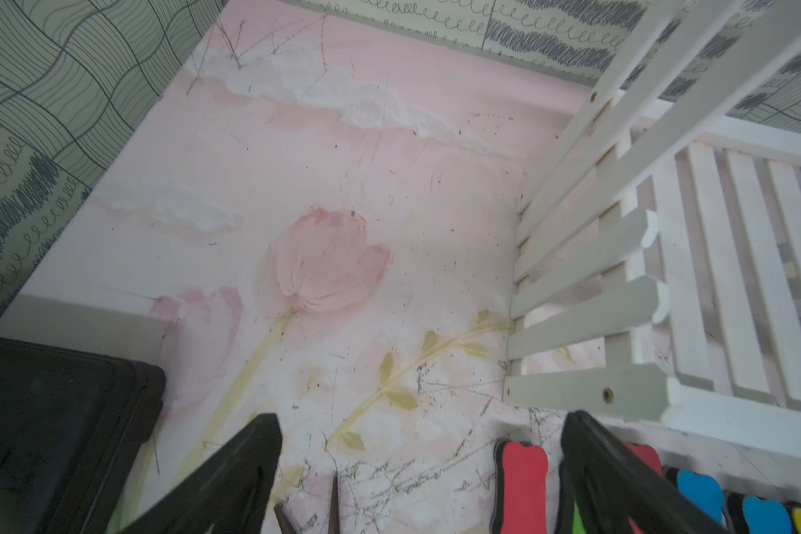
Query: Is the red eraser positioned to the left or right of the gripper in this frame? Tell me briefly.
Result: Right, no doubt.
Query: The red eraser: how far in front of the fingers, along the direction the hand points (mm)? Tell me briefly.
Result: 72 mm.
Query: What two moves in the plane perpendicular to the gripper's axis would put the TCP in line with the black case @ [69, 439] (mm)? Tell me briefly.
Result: Move 208 mm left and 80 mm down.
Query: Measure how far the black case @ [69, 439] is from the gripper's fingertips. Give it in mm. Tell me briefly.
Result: Roughly 228 mm.
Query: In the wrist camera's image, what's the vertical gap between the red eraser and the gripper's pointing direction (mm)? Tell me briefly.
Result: A correction of 159 mm down.
